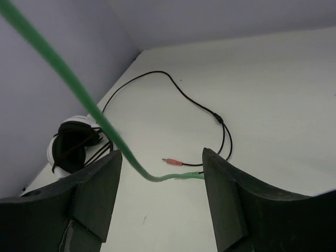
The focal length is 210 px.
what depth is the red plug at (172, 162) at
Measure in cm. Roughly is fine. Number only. 40
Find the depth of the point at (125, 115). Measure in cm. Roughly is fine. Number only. 59
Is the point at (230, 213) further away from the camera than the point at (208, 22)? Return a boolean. False
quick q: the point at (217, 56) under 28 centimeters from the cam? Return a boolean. False
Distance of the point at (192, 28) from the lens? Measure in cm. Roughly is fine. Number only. 64
